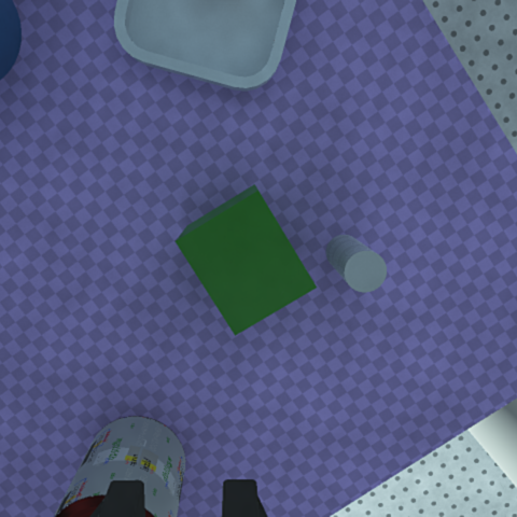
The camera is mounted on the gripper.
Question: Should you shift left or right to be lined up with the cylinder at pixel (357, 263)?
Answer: Right, no doubt.

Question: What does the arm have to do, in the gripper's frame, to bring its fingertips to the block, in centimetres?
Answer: It needs 1.6 cm to the right, 0.5 cm up and 22.3 cm forward.

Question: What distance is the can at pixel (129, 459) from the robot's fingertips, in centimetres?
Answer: 27.5 cm away.

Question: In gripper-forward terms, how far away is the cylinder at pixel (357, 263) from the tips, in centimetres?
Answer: 22.9 cm or so.

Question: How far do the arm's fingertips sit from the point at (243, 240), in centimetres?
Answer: It measures 22.4 cm.

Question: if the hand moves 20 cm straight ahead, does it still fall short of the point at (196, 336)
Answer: Yes

